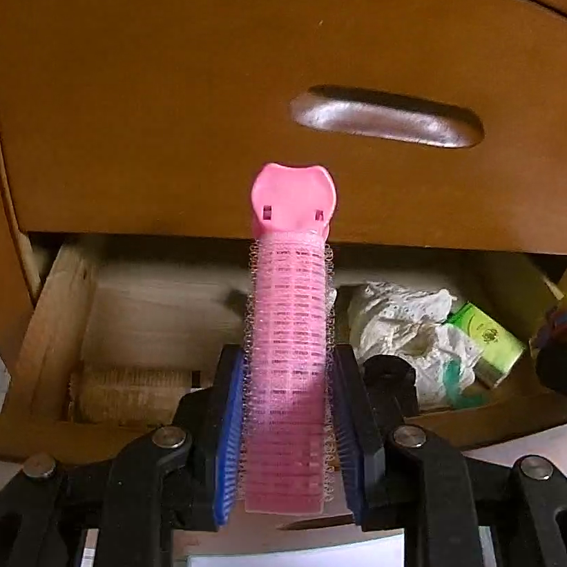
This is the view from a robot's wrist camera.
- If the pink hair roller clip drifted to the left in the image and the wooden roller didn't move, would the two get closer horizontally?
- Yes.
- After mirroring the image left-to-right, would the wooden roller sit to the left or right of the pink hair roller clip?
- Right.
- If pixel size alone were used to judge real size, would that method underestimate or overestimate the pink hair roller clip relative to the wooden roller?
- Overestimate.
- Which wording, closer to or farther from, turns 'the wooden roller is ___ the lens than the pink hair roller clip' into an incorrect statement?
- Closer to.
